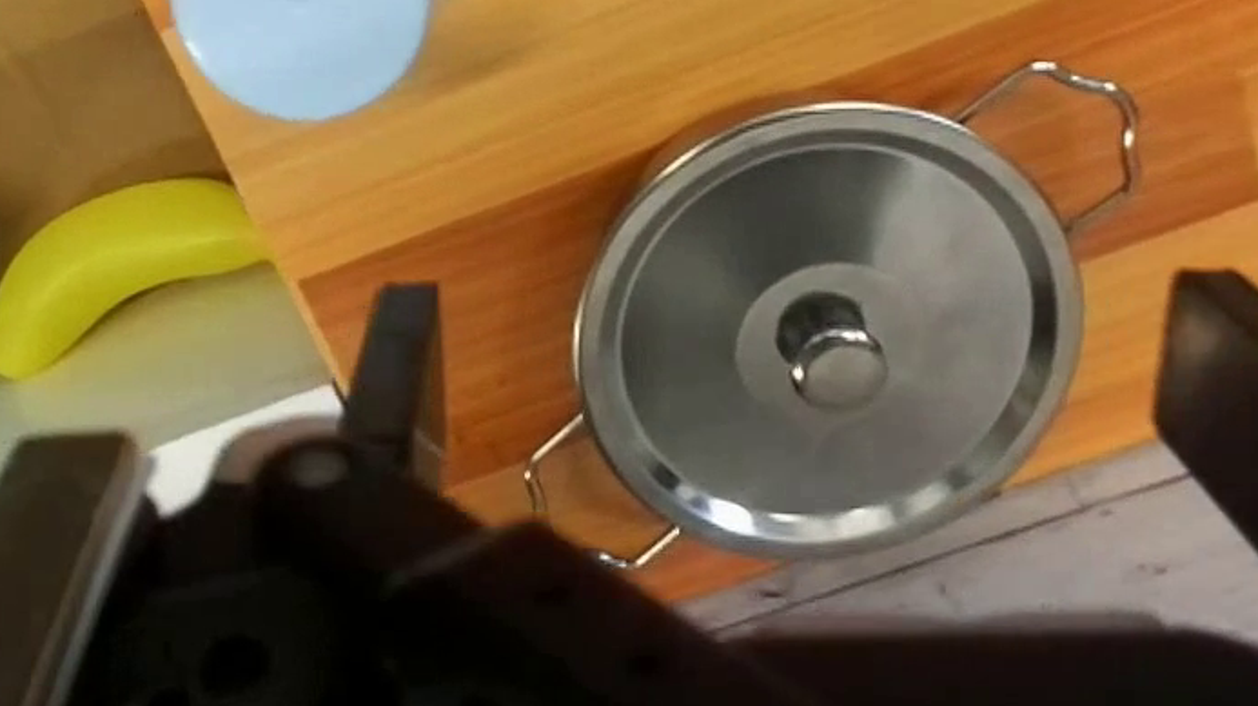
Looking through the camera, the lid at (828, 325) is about 28.2 cm away.
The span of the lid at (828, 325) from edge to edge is 10.2 cm.
